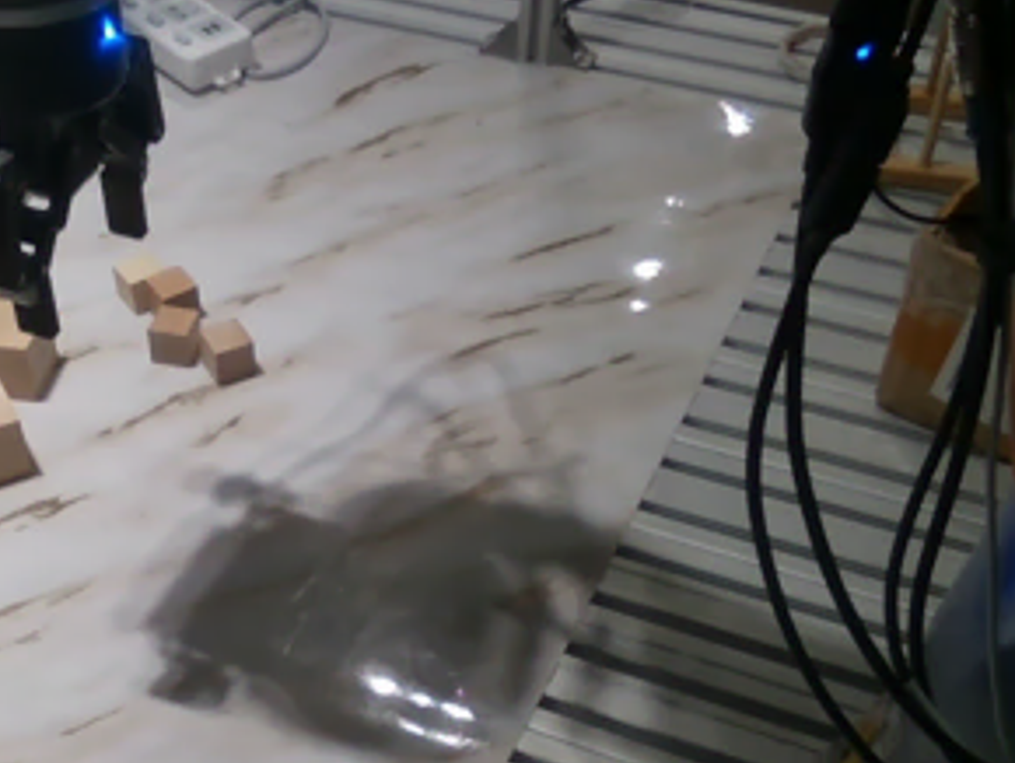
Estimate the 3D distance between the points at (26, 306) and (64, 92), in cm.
11.0
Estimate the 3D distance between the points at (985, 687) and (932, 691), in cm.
2.3
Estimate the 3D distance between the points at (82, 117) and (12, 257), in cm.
8.0
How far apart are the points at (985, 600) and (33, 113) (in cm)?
46.9
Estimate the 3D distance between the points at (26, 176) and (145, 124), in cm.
10.4
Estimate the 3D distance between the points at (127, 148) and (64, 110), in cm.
8.0
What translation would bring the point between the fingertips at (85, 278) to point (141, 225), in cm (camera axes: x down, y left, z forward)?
-3.1, -2.8, 1.6
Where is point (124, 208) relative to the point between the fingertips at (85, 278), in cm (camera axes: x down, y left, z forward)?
-4.0, -1.9, 1.3
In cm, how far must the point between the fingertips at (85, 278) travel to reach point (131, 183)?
5.4
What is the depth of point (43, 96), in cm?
72.1
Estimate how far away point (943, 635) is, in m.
0.695
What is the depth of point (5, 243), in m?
0.742
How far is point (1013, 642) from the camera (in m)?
0.673
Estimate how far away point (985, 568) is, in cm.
68.9
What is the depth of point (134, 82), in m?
0.802
